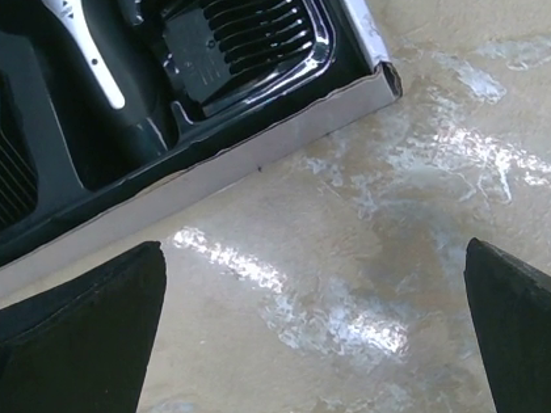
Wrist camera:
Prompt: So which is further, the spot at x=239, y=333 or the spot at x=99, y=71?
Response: The spot at x=239, y=333

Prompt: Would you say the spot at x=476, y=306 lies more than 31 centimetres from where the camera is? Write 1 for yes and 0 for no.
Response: 0

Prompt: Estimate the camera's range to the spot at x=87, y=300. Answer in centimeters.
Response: 10.2 centimetres

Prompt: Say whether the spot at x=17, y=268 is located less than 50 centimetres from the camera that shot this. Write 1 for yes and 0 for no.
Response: 1

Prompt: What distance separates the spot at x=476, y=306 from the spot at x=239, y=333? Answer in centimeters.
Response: 13.2 centimetres

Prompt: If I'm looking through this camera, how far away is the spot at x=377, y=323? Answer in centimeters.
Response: 22.2 centimetres

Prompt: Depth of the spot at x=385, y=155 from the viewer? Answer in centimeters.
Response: 21.9 centimetres

